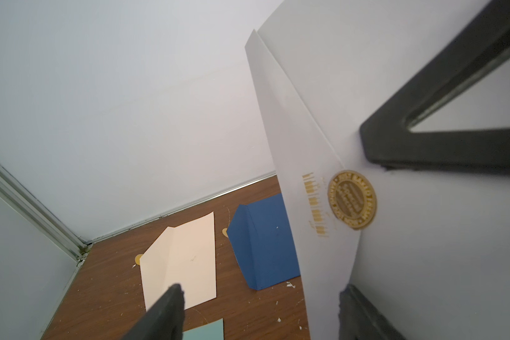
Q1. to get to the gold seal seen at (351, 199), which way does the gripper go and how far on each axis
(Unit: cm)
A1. Head 3.6 cm right, 4.0 cm up and 0.7 cm forward.

